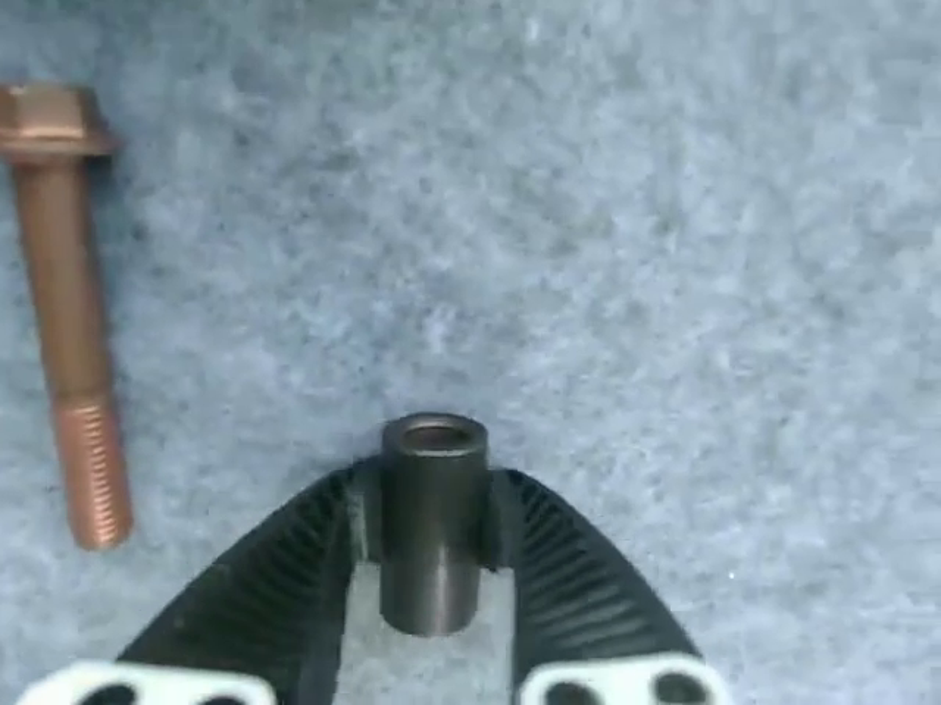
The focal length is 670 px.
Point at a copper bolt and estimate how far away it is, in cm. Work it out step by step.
Location: (59, 294)
Endpoints: (56, 85), (74, 537)
Apparent span = sqrt((74 - 56)^2 + (537 - 85)^2) = 452 px
Real span ≈ 7.3 cm
Distance = focal length * real span / apparent span = 670 * 7.3 / 452 = 10.8 cm
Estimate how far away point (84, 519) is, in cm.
11.3
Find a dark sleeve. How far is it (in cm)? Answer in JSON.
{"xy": [434, 551], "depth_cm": 10.7}
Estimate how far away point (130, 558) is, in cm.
12.3
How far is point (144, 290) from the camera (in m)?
0.110
